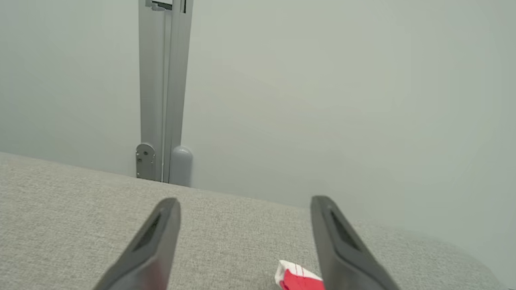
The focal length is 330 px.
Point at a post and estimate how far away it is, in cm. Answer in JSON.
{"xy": [162, 60], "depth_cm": 52.7}
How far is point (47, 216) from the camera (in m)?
0.268
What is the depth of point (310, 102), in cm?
53.8
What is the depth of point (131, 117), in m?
0.585
